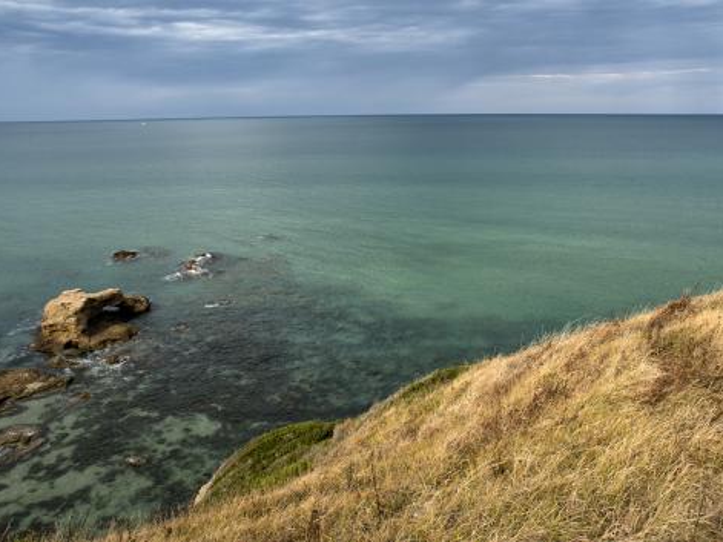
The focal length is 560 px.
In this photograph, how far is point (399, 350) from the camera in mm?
32207

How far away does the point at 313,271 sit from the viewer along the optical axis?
4798cm

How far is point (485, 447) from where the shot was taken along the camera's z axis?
830 cm

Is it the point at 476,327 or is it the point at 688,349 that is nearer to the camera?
the point at 688,349

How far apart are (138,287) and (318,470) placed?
36.0 meters

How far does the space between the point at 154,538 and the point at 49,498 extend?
52.0ft

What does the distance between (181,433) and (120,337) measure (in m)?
12.1

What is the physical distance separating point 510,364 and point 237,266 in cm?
3624

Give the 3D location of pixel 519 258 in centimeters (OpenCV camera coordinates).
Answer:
(1445, -111, 4953)

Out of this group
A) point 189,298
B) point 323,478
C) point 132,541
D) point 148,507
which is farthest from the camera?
point 189,298

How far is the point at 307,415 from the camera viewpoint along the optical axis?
26134 mm

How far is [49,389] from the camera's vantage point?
29.2 m

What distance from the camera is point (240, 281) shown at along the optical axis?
148 ft

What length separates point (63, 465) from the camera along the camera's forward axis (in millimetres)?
23183

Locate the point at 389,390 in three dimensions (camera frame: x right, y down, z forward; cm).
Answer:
(144, 602, 2788)

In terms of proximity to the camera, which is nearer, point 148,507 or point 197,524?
point 197,524

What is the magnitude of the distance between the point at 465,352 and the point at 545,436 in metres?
23.8

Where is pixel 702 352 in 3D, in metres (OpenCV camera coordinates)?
(6.69, 1.60, 10.34)

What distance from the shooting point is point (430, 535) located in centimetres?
625

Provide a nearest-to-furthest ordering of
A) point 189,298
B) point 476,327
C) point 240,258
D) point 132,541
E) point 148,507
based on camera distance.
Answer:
1. point 132,541
2. point 148,507
3. point 476,327
4. point 189,298
5. point 240,258

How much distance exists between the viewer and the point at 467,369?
21.1 metres

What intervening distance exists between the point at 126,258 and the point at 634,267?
45.1 m

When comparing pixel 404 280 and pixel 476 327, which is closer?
pixel 476 327
